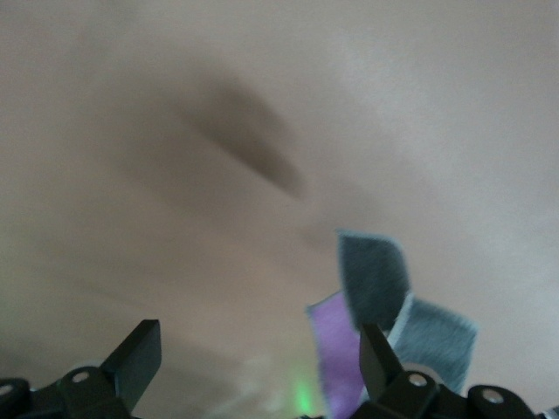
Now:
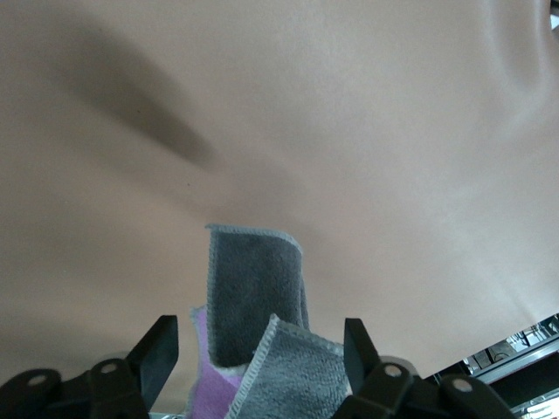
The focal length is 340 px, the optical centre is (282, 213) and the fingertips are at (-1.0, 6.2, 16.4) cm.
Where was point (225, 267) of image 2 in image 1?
[351, 263]
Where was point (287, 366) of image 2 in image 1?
[422, 333]
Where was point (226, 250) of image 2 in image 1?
[350, 250]
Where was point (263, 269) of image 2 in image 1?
[381, 266]
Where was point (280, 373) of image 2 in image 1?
[416, 338]
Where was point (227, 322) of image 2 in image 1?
[359, 305]
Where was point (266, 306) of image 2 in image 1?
[388, 295]
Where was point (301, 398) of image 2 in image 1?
[434, 361]
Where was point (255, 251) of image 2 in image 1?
[373, 252]
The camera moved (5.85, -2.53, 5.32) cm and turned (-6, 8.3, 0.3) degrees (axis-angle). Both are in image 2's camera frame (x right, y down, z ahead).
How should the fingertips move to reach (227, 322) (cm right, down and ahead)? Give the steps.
Match in image 1: (359, 305)
Lens distortion: small
Without the rotation = (359, 305) rotated by (6, -8.3, -0.3) degrees = (308, 266)
Parallax in x = 308 − 227 = 81 px
Pixels from centre = 308 − 282 = 26 px
Depth = (focal length × move right − pixels from centre × move ahead) / parallax = (340 × 5.85 − 26 × 5.32) / 81 = (1989 − 138.32) / 81 = 1850.68 / 81 = 22.8 cm
Right of the camera = (x − centre x) × depth / focal length = (227 − 282) × 22.8 / 340 = -3.7 cm
Down from the camera = (y − centre y) × depth / focal length = (322 − 213) × 22.8 / 340 = 7.3 cm
Offset = (right, down, depth) − fingertips = (-3.7, 7.3, 22.8) − (-1.0, 6.2, 16.4) = (-2.7, 1.1, 6.4) cm
Between the fingers? no
